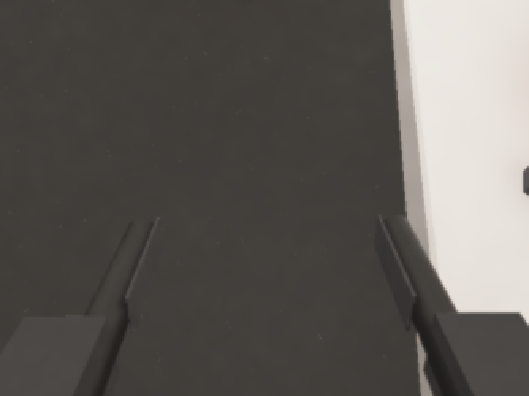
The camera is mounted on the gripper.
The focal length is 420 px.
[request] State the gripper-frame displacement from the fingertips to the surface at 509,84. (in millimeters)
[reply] 126 mm right, 33 mm up, 81 mm forward
